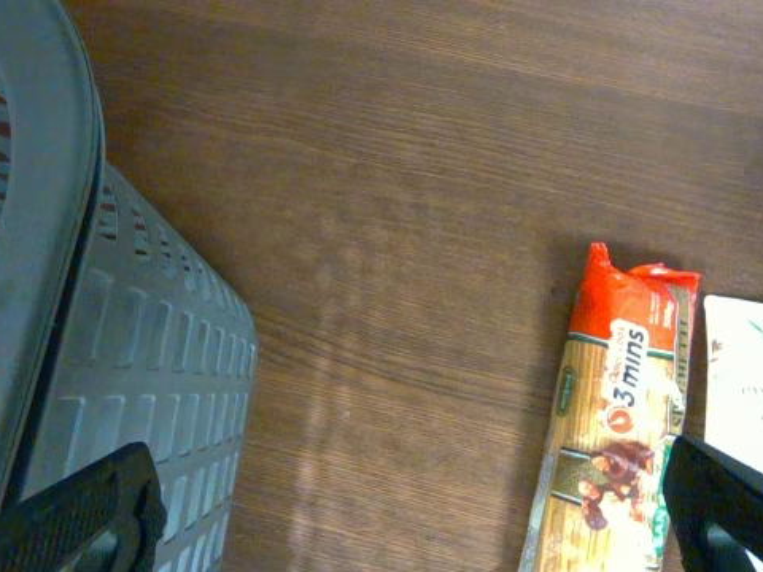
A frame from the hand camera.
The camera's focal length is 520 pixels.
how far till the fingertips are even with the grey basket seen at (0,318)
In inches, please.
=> 1.1 inches
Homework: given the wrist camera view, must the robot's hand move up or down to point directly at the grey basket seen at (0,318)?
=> up
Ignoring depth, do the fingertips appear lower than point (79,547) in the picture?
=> no
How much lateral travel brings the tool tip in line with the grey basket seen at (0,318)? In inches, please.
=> 3.6 inches left
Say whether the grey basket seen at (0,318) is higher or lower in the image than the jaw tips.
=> higher
